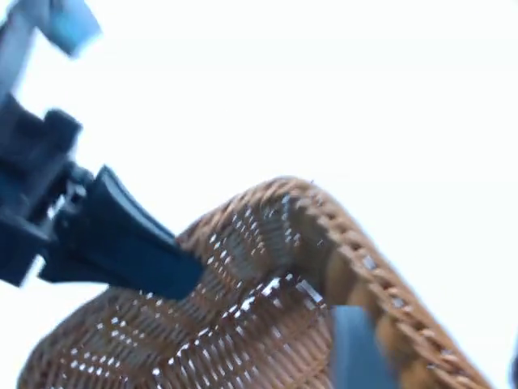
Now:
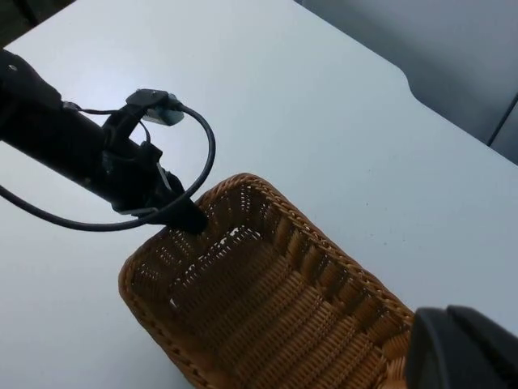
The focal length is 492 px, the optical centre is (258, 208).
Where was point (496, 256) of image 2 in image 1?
out of view
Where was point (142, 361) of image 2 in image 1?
out of view
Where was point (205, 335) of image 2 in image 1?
out of view
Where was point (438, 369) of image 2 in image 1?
on the gripper
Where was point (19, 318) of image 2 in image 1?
out of view
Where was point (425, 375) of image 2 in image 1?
on the gripper
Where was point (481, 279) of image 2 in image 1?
out of view
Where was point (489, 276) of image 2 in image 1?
out of view
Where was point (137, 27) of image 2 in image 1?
out of view
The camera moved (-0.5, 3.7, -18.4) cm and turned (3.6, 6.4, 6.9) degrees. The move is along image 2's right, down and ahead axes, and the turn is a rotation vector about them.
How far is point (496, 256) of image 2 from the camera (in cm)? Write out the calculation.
Same point in image 1: out of view, so can't triangulate
Depth by eye: about 57.6 cm
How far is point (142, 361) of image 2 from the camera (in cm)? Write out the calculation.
Same point in image 1: out of view, so can't triangulate
Depth by eye: about 54.0 cm
